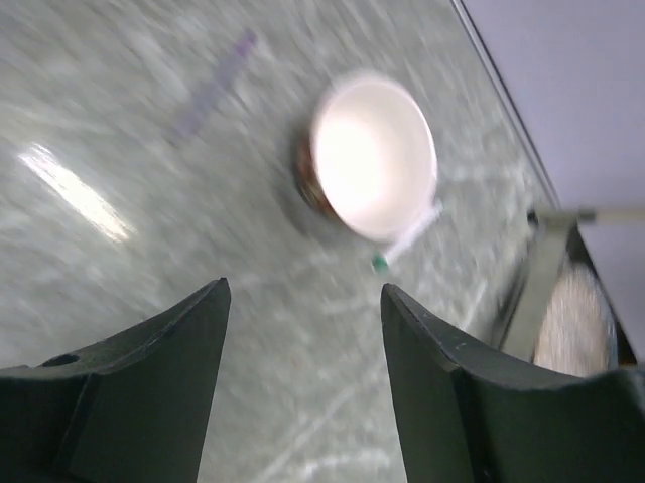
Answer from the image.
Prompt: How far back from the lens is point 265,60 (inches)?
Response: It's 11.9 inches away.

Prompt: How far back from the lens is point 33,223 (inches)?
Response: It's 8.7 inches away.

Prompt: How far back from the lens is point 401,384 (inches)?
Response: It's 4.3 inches away.

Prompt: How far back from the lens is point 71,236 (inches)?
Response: It's 9.1 inches away.

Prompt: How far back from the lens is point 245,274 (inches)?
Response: It's 11.5 inches away.

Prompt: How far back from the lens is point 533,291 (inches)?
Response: It's 17.2 inches away.

